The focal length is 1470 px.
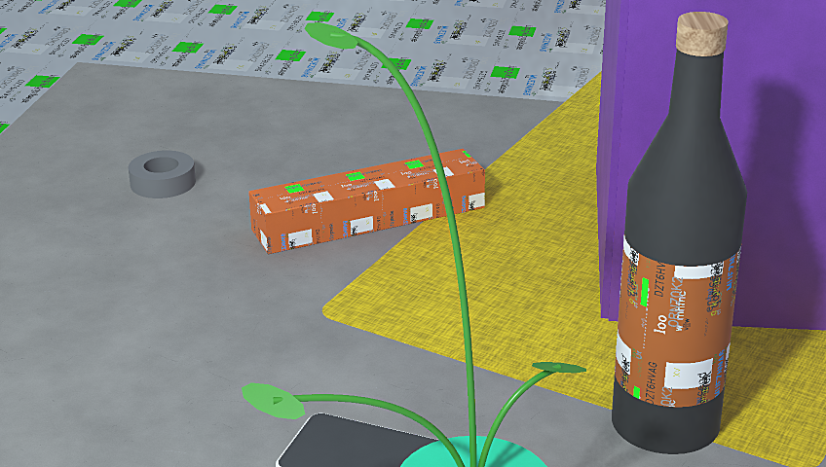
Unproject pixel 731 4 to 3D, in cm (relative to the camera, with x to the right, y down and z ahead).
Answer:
(22.0, -15.8, 101.5)

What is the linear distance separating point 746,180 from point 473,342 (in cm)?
23.8

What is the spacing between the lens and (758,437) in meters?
1.021

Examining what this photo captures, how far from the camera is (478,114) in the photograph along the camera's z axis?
1486 millimetres

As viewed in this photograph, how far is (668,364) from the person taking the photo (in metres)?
0.970

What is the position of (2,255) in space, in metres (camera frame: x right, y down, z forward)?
(-0.349, 0.019, 1.250)

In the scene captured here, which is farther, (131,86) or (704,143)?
(131,86)

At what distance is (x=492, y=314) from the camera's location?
3.808 feet

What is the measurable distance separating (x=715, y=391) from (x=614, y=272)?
0.165 m

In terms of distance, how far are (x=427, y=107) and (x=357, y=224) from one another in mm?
271

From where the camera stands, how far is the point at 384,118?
58.28 inches

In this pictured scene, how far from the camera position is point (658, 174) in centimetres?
92.0

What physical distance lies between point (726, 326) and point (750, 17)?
219mm

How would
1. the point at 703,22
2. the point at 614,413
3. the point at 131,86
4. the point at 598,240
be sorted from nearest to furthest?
the point at 703,22, the point at 614,413, the point at 598,240, the point at 131,86

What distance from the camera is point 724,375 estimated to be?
39.20 inches

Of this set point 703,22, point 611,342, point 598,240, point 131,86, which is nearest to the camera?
point 703,22

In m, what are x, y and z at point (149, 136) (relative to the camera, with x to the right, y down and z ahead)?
(-0.260, -0.096, 1.448)

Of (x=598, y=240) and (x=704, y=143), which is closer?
(x=704, y=143)

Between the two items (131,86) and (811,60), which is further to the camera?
(131,86)

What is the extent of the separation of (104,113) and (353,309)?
46.1cm

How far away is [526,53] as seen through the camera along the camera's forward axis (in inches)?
128.65

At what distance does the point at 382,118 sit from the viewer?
1480 mm

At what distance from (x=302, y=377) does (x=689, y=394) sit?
287mm
